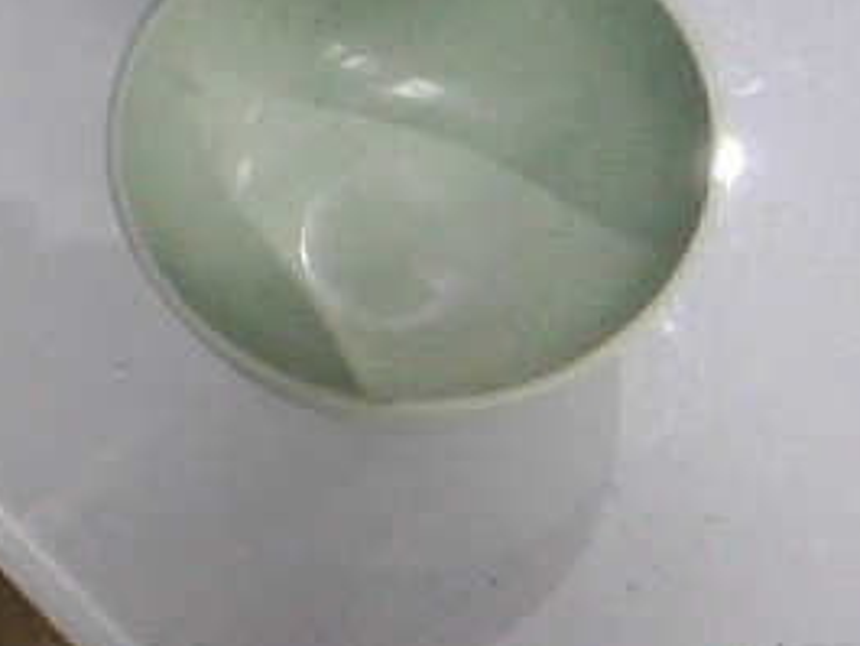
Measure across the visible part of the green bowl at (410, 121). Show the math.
Real size ~ 12.7 cm
Opposite edges: (111, 149), (712, 149)
Apparent size = 712 - 111 = 601 px
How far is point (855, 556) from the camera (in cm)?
37.3
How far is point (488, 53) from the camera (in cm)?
39.0
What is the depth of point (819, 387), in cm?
38.9
